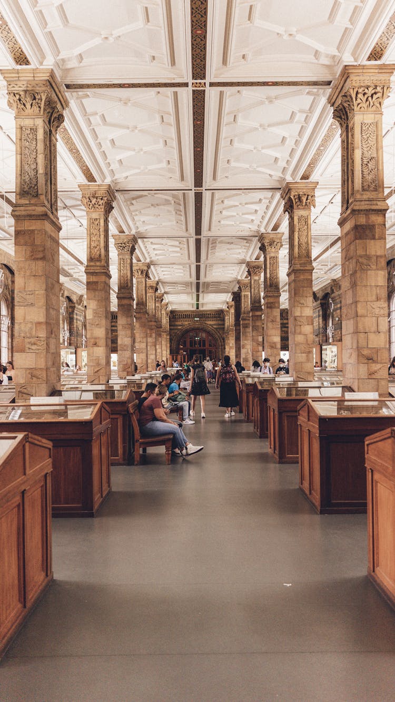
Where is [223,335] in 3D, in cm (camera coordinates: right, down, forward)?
(225, -136, 4662)

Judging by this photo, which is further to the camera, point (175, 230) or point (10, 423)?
point (175, 230)

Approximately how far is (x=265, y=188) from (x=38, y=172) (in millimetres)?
7572

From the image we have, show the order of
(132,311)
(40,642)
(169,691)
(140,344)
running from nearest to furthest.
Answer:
(169,691)
(40,642)
(132,311)
(140,344)

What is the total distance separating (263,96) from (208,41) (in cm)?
216

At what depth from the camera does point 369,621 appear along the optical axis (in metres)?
3.04

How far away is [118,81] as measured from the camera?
8.90 meters

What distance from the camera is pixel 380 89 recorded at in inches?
335

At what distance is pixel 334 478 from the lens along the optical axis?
17.4 ft

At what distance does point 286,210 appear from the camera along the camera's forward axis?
14.4m

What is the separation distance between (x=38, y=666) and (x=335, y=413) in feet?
11.9

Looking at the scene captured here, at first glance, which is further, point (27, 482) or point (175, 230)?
point (175, 230)

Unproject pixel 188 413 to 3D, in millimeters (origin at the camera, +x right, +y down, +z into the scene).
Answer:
(-226, 1536, 13234)

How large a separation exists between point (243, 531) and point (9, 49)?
7407 mm

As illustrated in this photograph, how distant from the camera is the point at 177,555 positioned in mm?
4145

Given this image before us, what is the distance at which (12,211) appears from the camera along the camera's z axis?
8305mm

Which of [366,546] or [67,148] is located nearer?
[366,546]

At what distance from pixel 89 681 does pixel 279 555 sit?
1970mm

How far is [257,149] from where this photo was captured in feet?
39.9

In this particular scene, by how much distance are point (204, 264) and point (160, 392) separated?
1742cm

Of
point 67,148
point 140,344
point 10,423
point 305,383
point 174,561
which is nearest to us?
point 174,561

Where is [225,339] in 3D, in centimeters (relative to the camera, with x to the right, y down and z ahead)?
(237, -95, 4619)

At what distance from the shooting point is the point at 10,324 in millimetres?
21828
